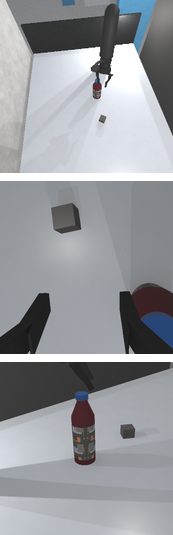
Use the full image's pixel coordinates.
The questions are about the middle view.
How far is the block from the end effector fingertips?
Options: 9.4 cm | 13.9 cm | 30.1 cm | 20.4 cm
=> 20.4 cm
